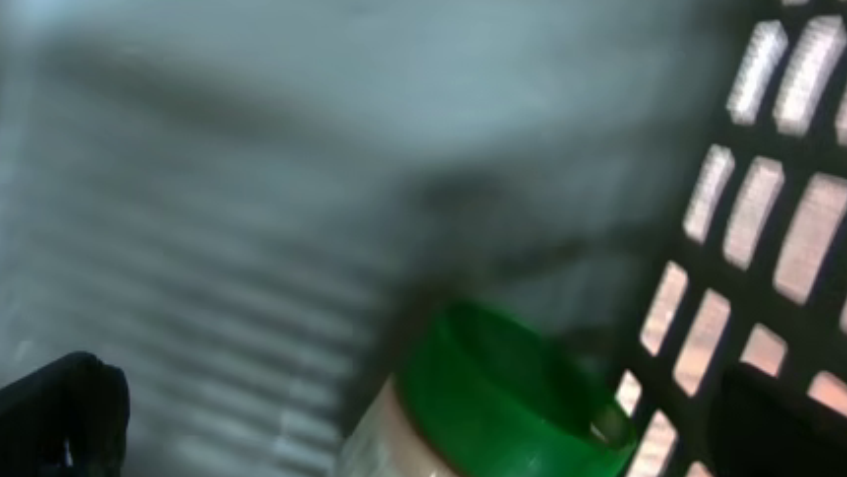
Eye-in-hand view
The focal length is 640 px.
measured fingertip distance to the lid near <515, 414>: 2.7 in
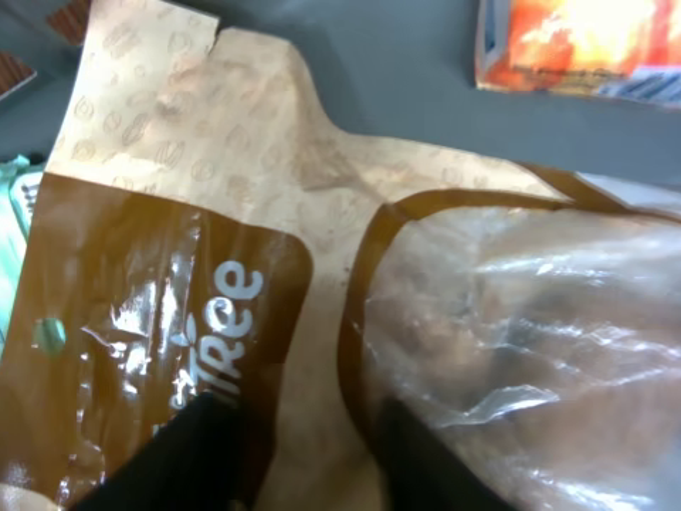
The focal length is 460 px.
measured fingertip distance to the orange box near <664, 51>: 4.2 in
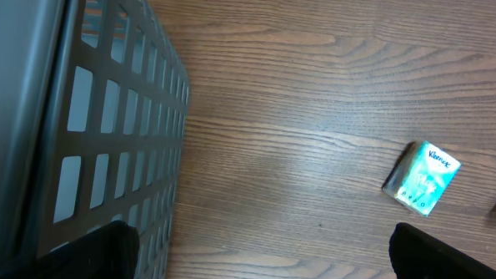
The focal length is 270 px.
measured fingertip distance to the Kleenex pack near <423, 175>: 11.0 in
